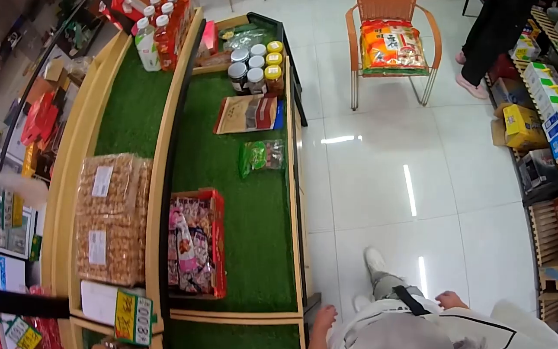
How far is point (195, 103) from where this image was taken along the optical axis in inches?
50.29

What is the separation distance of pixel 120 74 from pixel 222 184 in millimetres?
638

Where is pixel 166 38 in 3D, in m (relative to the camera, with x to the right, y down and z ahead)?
(-0.384, -0.440, 0.734)

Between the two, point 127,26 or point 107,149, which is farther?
point 127,26

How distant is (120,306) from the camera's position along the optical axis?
0.452 metres

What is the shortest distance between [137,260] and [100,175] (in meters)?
0.240

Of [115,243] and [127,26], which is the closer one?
[115,243]

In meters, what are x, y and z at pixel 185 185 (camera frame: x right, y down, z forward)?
(-0.439, 0.049, 1.185)

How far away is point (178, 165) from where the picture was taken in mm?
1226

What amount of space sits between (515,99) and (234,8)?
2.993 meters

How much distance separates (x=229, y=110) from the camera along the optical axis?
116.9 cm

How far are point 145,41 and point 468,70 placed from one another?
197.5cm

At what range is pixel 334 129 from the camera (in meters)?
1.789

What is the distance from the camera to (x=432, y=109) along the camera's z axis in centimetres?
163.6

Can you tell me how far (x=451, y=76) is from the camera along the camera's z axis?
1.614 meters

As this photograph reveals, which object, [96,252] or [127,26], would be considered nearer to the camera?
[96,252]

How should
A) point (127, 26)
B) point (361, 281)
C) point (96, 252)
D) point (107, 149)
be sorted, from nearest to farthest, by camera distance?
point (96, 252)
point (107, 149)
point (127, 26)
point (361, 281)

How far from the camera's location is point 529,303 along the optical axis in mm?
956

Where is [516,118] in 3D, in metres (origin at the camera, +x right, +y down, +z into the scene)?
(1.531, -0.394, 1.190)

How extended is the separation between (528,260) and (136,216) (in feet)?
6.721

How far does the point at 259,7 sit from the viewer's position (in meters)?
2.554

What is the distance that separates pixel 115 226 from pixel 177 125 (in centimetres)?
37.3

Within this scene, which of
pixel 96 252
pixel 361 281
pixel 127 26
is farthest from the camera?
pixel 361 281
